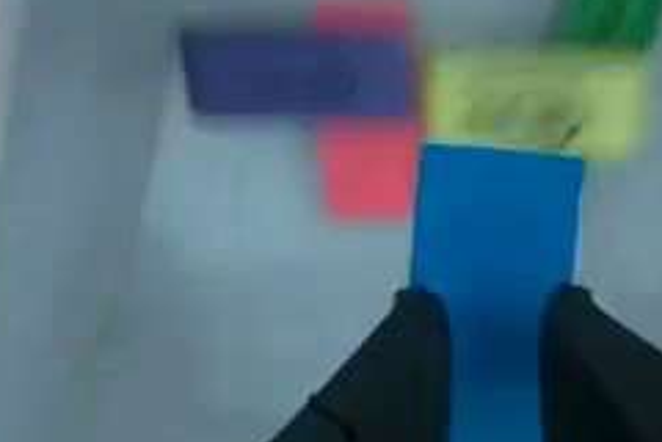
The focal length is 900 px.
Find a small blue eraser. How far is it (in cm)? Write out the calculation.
Position in the image: (260, 73)
Edge pixels: (186, 74), (415, 74)
Span in pixels = 415 - 186 = 229 px
Actual span ~ 4.9 cm
Depth = focal length * actual span / span in pixels = 900 * 4.9 / 229 = 19.3 cm
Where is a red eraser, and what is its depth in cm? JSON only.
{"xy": [365, 147], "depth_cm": 20.1}
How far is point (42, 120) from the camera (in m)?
0.139
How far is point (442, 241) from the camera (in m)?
0.099
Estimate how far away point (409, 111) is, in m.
0.195
